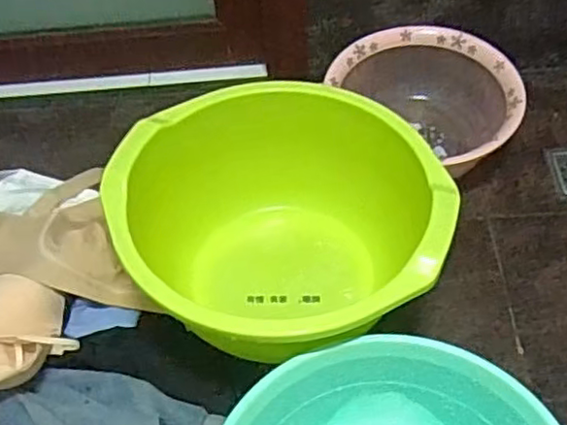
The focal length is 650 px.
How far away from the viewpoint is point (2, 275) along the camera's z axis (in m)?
0.88

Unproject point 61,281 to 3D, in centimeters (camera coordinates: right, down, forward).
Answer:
(-30.6, 9.8, 89.1)

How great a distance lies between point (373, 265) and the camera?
924 mm

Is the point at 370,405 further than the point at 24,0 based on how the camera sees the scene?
No

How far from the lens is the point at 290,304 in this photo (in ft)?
3.02

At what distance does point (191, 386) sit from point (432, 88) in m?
0.62

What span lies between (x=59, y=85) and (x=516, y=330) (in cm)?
90.1

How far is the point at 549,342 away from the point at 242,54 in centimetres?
68.2

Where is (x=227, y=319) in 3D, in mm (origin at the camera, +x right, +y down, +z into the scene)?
(-61, 120, 705)

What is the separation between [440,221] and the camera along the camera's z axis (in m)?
0.75

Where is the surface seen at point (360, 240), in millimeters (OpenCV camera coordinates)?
(110, 43, 931)

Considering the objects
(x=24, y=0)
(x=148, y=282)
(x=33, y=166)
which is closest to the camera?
(x=148, y=282)

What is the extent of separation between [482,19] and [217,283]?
1.943 ft

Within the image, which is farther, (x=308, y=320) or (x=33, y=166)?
(x=33, y=166)

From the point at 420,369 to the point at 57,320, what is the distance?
49.3cm

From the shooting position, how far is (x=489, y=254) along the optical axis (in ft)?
3.10

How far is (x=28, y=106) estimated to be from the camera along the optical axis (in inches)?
47.97

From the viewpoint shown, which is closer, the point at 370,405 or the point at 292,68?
the point at 370,405

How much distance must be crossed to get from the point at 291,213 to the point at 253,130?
0.13 m

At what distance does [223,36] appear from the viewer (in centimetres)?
115.2

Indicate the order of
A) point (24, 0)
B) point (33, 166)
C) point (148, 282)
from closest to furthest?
point (148, 282)
point (33, 166)
point (24, 0)

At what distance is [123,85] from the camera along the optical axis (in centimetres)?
123.5

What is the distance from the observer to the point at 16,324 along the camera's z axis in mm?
863
